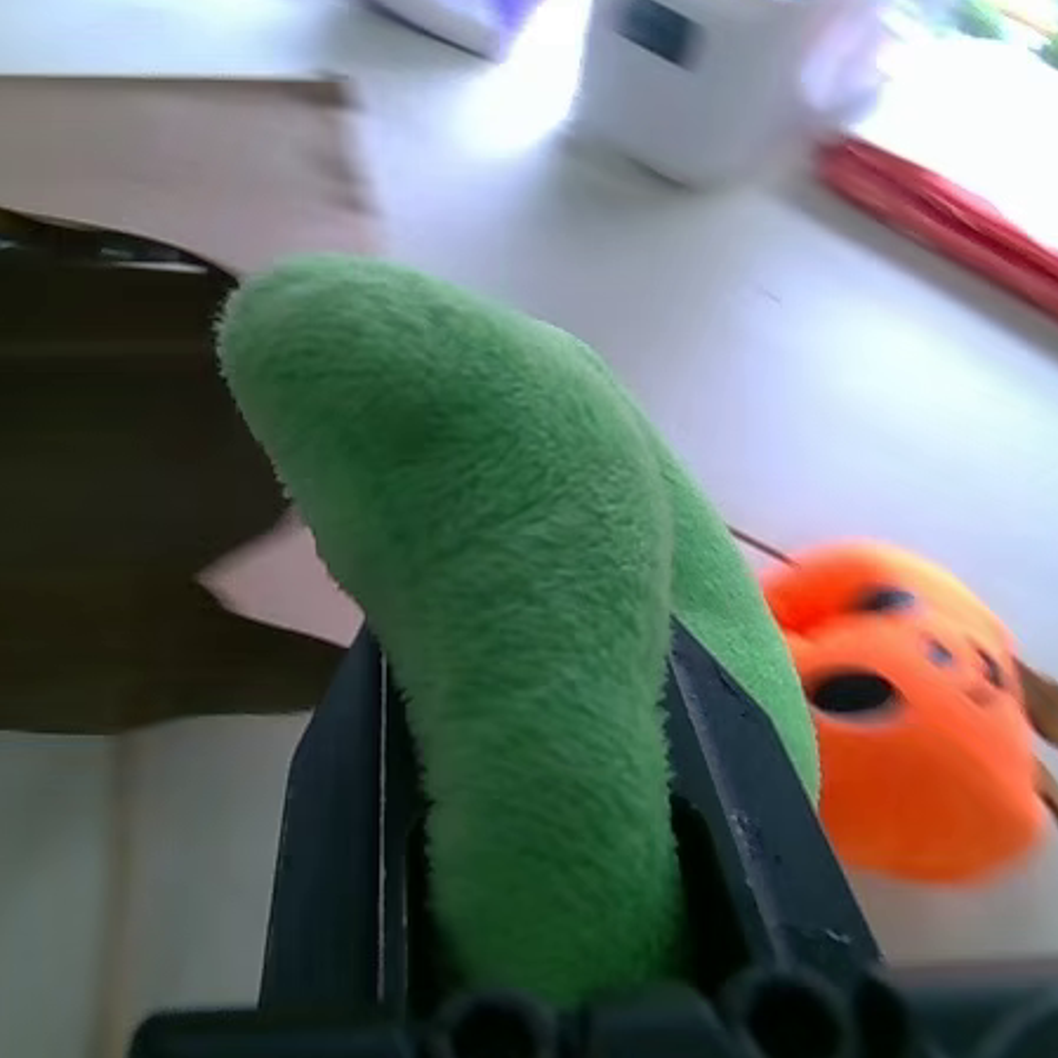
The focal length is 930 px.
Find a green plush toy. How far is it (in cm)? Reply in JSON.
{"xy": [507, 594], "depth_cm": 6.5}
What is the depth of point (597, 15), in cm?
36.6
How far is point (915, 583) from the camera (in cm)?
22.4
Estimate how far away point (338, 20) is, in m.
0.462
